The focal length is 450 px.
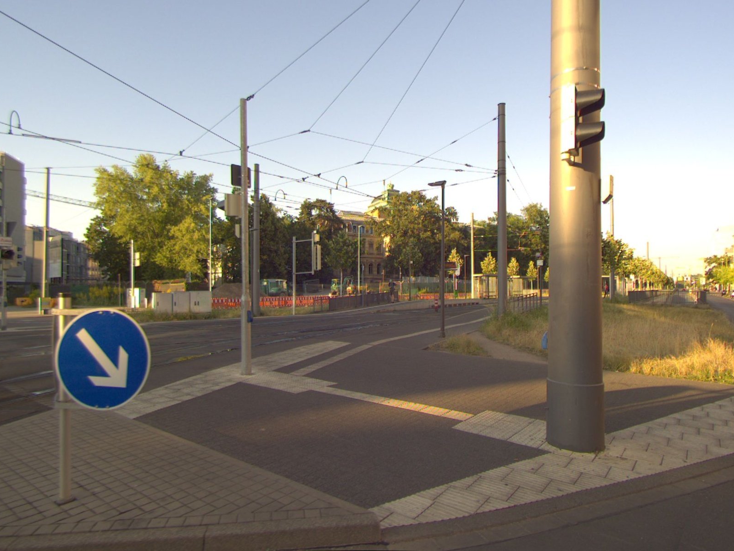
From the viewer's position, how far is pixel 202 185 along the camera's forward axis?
70.5 m

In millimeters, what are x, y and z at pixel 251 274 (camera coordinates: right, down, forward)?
(-6533, -30, 25426)

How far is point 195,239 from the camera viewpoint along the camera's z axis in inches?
2558

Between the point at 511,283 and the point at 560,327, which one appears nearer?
the point at 560,327

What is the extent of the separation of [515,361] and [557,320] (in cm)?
474

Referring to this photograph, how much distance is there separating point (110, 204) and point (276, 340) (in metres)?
63.6

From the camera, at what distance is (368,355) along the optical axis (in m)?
9.13

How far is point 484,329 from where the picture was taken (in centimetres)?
1501

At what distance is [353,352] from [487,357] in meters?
2.78

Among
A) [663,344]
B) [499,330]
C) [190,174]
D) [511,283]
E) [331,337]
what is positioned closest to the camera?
[663,344]

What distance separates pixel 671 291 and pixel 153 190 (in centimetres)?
6416

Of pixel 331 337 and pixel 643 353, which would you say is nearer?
pixel 643 353

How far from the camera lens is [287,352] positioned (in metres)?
9.40

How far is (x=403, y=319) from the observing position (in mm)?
18750

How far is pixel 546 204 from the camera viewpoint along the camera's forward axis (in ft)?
14.6

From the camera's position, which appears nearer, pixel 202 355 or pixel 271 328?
pixel 202 355

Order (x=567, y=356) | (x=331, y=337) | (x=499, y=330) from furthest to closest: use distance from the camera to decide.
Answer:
1. (x=499, y=330)
2. (x=331, y=337)
3. (x=567, y=356)

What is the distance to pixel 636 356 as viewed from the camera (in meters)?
8.73

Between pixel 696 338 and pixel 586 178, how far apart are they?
27.0 ft

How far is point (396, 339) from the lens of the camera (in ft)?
39.5

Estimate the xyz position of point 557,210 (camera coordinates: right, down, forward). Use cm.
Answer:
(178, -58, 424)

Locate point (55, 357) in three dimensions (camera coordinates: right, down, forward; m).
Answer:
(-6.28, 1.60, 9.05)

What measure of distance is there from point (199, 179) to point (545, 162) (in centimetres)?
7284
